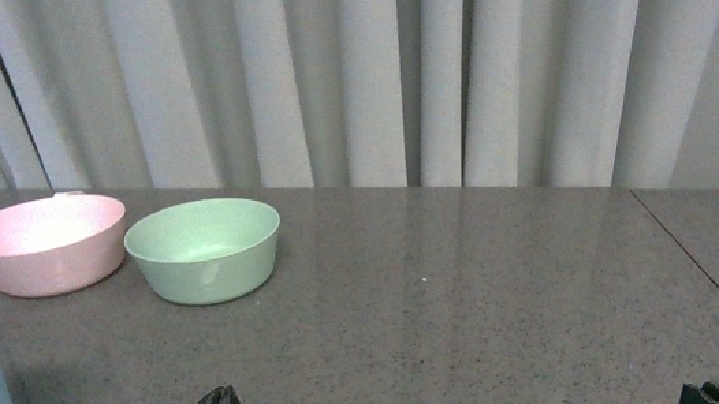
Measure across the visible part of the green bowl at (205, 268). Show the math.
Actual span ≈ 10.9 cm
Edge pixels: (127, 251), (275, 251)
Span in pixels = 275 - 127 = 148 px
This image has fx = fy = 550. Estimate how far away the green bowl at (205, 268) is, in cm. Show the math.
Distance from the camera = focal length × actual span / span in pixels = 550 × 10.9 / 148 = 40.5 cm
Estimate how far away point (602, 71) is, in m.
0.557
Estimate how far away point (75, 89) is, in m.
0.617
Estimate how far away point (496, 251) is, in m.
0.490
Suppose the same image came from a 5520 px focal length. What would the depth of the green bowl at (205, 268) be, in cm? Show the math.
Distance from the camera = focal length × actual span / span in pixels = 5520 × 10.9 / 148 = 406.5 cm
